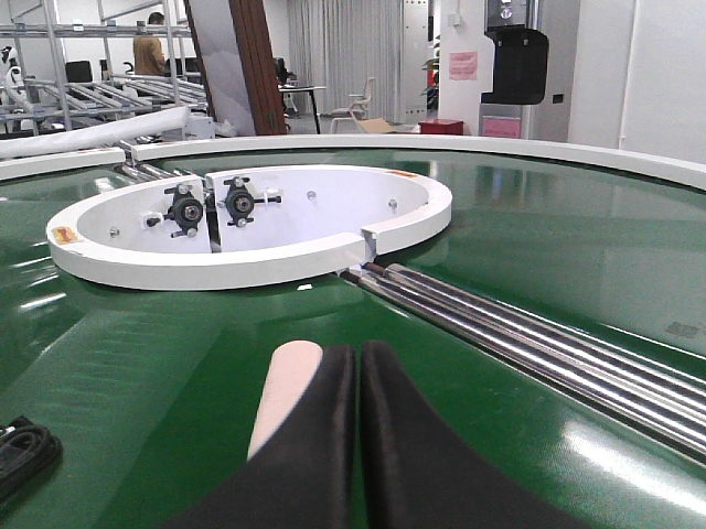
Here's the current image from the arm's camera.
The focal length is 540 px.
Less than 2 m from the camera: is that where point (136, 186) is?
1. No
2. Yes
2
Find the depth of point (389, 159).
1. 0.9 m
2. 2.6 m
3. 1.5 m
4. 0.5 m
3
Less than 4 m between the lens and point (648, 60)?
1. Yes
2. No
1
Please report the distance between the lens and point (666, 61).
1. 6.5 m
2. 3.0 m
2
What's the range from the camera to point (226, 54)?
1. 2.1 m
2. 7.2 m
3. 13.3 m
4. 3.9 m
1
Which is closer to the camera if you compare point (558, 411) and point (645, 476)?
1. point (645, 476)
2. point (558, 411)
1
